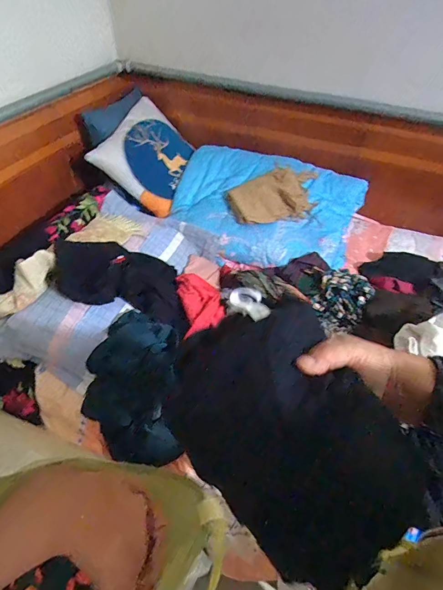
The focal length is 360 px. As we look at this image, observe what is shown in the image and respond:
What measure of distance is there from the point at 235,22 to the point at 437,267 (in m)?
0.970

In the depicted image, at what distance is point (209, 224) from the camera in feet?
3.912

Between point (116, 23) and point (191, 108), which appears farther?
point (191, 108)

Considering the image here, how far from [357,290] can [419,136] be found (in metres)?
0.504

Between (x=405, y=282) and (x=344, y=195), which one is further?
(x=344, y=195)

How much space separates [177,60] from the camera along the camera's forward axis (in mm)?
1298

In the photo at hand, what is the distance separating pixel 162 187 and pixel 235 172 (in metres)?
0.279

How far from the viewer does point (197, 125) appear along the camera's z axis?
1.545m

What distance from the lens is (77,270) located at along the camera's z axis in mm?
959

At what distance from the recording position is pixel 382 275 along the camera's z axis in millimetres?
1114

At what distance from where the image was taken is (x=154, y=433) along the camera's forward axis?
2.619ft

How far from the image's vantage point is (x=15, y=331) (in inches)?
34.84

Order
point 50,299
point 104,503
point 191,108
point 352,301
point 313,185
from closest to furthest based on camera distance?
1. point 104,503
2. point 50,299
3. point 352,301
4. point 313,185
5. point 191,108

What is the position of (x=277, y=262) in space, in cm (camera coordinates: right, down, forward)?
(18.1, -10.4, 114.6)

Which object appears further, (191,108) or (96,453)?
(191,108)

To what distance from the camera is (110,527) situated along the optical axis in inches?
21.26

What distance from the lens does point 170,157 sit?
132.4 cm

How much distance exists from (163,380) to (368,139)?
998 millimetres

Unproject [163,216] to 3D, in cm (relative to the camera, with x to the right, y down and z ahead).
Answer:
(-20.6, -27.9, 127.0)

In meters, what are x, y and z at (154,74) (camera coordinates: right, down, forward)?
(-0.263, -0.869, 1.398)

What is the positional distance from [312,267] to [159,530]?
0.802 m

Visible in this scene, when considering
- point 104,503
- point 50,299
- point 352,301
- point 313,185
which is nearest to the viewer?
point 104,503

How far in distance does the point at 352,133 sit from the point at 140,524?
1.223m
